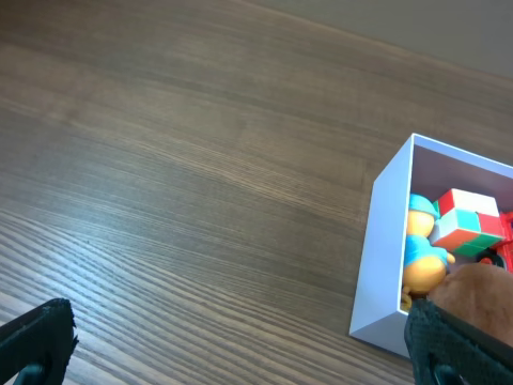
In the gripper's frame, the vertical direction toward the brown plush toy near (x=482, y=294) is down.
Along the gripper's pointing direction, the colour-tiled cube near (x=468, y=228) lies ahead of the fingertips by 22.5 centimetres.
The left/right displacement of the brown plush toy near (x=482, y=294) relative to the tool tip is 20.3 centimetres right.
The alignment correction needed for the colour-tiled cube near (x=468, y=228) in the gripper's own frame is 22.7 centimetres right and 11.1 centimetres down.
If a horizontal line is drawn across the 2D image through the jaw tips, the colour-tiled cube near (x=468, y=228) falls above it.
